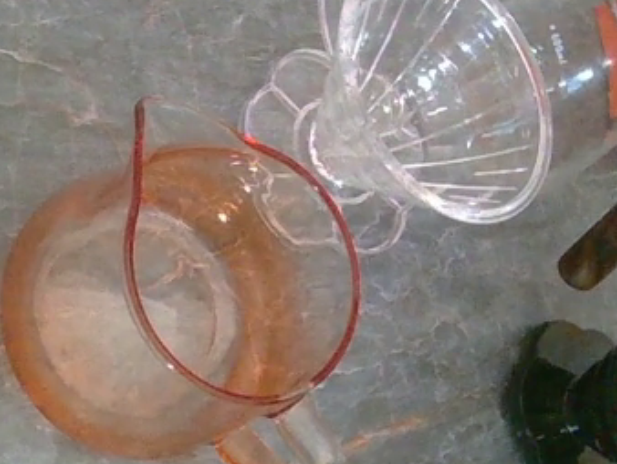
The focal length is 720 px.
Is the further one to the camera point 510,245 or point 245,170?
point 510,245

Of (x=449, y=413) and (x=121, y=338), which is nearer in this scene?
(x=121, y=338)

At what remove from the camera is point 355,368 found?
1.035 ft

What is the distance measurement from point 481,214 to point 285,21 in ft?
0.47

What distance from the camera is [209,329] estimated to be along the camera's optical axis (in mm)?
280

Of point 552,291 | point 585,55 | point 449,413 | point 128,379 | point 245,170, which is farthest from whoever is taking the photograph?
point 552,291

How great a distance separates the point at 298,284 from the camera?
263 mm

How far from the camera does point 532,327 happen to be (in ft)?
1.27

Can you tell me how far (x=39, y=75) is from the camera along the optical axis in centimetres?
26.7

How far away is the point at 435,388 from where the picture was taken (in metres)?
0.34

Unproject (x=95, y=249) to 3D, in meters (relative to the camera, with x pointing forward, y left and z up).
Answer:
(0.262, 0.079, -0.007)

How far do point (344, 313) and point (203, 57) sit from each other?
0.15 m

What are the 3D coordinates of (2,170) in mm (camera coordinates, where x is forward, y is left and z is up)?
(250, 109, 22)

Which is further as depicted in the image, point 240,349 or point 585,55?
point 585,55

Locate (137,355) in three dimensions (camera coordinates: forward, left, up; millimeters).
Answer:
(261, 63, -46)

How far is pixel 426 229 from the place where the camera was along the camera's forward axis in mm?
361

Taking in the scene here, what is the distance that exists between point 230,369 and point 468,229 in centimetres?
16.0

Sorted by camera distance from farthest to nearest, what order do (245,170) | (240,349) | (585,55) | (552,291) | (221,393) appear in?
(552,291) > (585,55) > (240,349) > (245,170) > (221,393)

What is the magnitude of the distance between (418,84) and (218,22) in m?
0.09

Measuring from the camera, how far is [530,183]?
28.4cm

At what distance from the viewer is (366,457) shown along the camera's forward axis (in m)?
0.31

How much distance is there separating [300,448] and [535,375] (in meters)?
0.20

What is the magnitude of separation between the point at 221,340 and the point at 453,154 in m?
0.12
